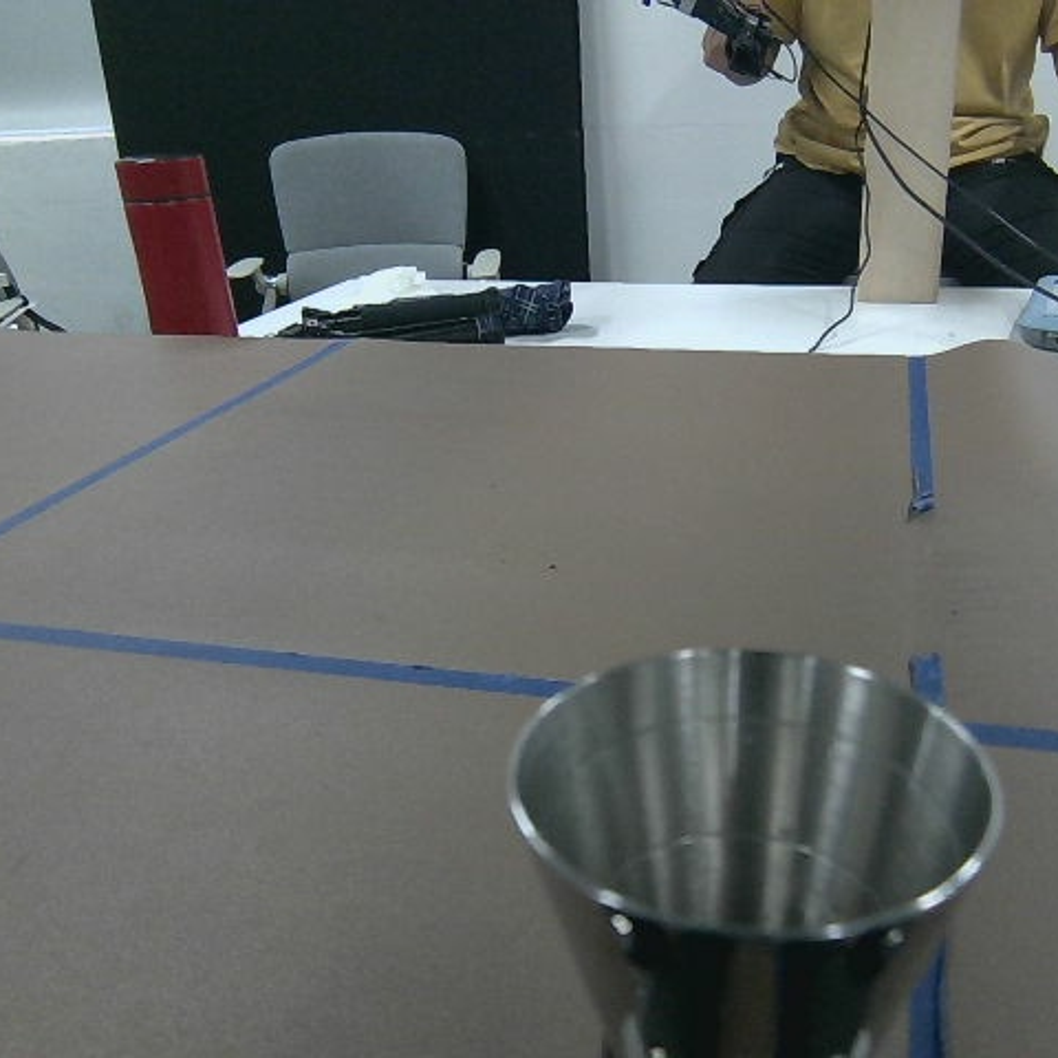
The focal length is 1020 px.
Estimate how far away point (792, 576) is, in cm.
39.8
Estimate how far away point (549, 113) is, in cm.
228.7
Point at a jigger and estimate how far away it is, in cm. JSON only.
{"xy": [757, 827], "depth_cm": 21.2}
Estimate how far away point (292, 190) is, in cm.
229.6
